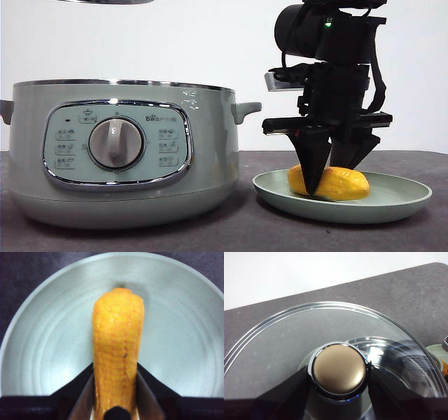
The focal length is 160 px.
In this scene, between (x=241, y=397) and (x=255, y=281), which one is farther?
(x=255, y=281)

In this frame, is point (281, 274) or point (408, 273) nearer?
point (281, 274)

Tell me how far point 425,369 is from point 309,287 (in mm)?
652

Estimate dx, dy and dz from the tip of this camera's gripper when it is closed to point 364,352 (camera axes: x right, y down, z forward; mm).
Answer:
(29, -10, 42)

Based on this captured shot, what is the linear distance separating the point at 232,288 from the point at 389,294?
2.114ft

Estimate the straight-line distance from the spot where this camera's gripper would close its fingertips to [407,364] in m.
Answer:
0.077

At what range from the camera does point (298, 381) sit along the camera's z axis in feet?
0.319

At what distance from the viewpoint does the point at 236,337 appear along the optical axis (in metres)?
0.576

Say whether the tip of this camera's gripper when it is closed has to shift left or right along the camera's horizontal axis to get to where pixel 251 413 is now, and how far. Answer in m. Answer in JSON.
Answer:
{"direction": "left", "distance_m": 0.029}

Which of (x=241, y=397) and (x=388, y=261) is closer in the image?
(x=241, y=397)

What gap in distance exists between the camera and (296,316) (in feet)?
0.579

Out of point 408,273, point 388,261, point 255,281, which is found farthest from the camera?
point 408,273

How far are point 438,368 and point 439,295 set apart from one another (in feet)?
2.226

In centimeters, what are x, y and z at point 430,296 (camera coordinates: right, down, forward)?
(40.1, -17.3, 69.6)

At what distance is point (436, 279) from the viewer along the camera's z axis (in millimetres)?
789

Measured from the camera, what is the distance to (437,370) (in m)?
0.156

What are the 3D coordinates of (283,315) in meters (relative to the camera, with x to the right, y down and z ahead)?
(-0.059, -0.022, 0.172)

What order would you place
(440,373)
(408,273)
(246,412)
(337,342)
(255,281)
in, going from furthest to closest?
(408,273), (255,281), (440,373), (337,342), (246,412)

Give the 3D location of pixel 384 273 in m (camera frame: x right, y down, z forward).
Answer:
(0.233, -0.323, 0.818)

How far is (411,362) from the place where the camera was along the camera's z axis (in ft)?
0.536

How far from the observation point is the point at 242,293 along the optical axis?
24.97 inches

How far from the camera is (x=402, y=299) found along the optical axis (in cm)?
69.0

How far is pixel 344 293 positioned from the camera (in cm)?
73.8

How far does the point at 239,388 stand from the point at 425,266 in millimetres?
1019

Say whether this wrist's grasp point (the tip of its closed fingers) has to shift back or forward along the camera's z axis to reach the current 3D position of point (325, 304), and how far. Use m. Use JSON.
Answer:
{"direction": "forward", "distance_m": 0.047}

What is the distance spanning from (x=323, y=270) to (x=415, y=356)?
0.626 metres

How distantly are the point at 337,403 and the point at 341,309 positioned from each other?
0.354ft
